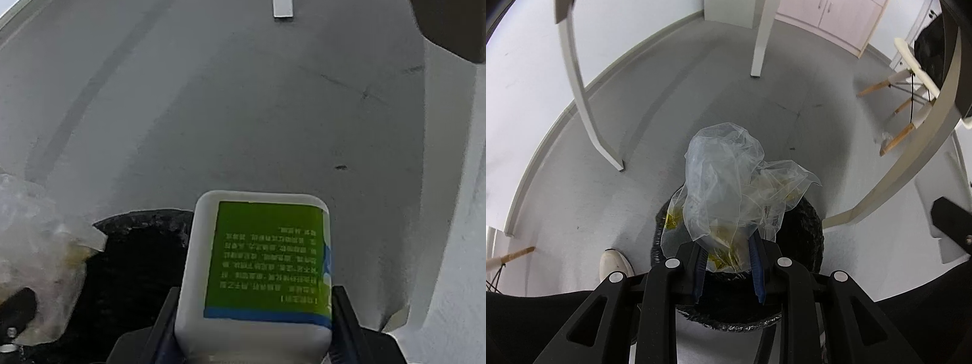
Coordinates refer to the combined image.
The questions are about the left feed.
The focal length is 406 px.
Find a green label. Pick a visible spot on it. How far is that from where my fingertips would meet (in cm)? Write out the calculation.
Where the fingertips would meet: at (264, 312), depth ≈ 12.9 cm
Green label: at (261, 265), depth ≈ 10.0 cm
Forward = object depth - fingertip depth = 10.0 - 12.9 = -2.9 cm
Right of the fingertips ≈ -0.1 cm
Down from the fingertips ≈ -2.1 cm
Total distance = √(forward² + right² + down²) = √((-2.9)² + (-0.1)² + (-2.1)²) = 3.6 cm
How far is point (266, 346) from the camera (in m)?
0.091
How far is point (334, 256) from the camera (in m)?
0.599
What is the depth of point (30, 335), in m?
0.195
